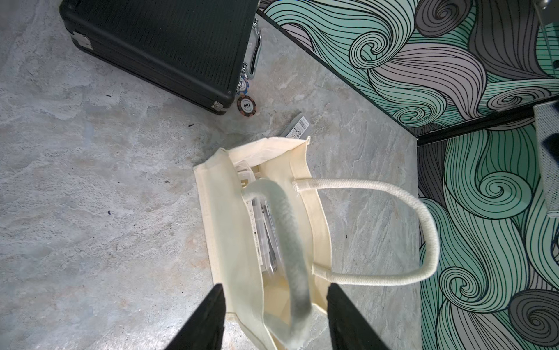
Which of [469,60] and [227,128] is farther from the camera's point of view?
[469,60]

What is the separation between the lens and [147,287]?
26.9 cm

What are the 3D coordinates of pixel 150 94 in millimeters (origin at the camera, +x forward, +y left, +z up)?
(301, 194, 121)

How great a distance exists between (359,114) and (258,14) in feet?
1.25

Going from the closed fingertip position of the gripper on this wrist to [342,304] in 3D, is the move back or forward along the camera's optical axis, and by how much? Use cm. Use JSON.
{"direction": "back", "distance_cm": 1.8}

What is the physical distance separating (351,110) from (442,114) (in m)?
0.38

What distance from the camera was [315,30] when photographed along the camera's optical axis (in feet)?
1.66

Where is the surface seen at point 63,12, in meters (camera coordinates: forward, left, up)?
(0.219, 0.239, 0.175)

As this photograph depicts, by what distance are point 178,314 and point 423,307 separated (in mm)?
820

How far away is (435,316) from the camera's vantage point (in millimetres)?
663

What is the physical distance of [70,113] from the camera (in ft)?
0.82

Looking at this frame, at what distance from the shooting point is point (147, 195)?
0.28 meters

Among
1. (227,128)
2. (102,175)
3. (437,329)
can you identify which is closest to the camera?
(102,175)

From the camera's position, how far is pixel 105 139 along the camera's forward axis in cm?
26.6

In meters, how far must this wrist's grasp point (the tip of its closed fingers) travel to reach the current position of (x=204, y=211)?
0.25

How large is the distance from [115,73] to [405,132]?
0.89m

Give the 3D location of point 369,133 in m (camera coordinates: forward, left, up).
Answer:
(0.624, -0.299, 0.135)

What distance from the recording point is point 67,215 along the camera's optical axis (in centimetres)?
23.7

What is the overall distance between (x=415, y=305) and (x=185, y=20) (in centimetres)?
92.4

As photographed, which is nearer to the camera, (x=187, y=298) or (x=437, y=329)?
(x=187, y=298)

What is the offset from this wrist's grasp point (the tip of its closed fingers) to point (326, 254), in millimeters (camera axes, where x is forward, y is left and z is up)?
(177, -70, -49)

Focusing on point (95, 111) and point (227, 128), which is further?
point (227, 128)

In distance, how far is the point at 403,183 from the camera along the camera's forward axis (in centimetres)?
70.1

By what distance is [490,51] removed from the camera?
48.3cm

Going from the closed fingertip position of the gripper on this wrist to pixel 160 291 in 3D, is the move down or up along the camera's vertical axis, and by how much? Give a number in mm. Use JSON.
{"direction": "down", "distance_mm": 99}

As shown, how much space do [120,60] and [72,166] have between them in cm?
14.6

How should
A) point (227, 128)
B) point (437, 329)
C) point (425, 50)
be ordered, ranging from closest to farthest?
point (227, 128)
point (425, 50)
point (437, 329)
